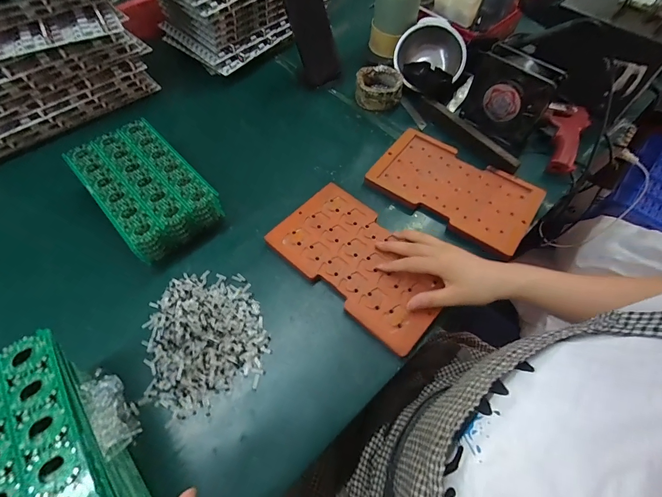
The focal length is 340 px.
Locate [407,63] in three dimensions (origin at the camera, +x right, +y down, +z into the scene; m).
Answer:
(0.152, -0.367, 0.669)

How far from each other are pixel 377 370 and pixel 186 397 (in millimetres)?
215

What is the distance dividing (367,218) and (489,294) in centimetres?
18.8

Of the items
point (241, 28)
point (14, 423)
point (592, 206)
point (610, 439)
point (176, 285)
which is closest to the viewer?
point (610, 439)

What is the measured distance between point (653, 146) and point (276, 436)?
133.0 centimetres

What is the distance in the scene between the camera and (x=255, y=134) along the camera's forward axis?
1.926 feet

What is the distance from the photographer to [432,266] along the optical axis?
16.12 inches

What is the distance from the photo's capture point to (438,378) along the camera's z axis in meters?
0.485

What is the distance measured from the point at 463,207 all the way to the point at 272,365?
1.142ft

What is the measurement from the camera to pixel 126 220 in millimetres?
416

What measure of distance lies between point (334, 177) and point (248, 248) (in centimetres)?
17.9

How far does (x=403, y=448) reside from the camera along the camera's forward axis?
380 millimetres

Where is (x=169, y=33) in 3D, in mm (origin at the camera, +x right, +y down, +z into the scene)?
(-318, -421, 662)

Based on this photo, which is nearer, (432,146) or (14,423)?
(14,423)

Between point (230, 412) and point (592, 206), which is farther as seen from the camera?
point (592, 206)

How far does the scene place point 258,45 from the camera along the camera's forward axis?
652 mm

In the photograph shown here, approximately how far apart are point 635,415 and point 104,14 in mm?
755

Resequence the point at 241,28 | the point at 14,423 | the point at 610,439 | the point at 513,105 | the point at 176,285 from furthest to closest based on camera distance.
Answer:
the point at 241,28, the point at 513,105, the point at 176,285, the point at 14,423, the point at 610,439

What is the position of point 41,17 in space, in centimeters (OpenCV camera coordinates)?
(-40.9, -32.7, 47.7)

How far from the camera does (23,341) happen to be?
305 mm

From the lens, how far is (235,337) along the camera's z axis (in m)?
0.403

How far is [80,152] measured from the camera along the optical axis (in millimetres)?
468

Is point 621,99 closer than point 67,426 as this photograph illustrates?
No
